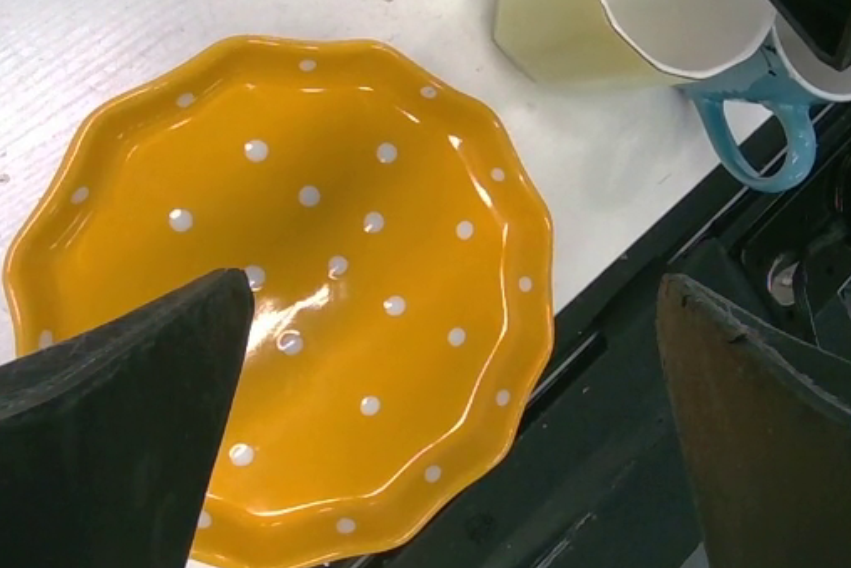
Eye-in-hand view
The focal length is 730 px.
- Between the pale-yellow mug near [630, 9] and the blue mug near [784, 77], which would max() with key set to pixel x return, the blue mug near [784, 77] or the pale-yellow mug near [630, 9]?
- The blue mug
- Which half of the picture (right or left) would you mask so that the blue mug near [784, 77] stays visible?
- Left
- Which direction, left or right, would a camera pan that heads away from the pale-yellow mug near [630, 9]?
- Left
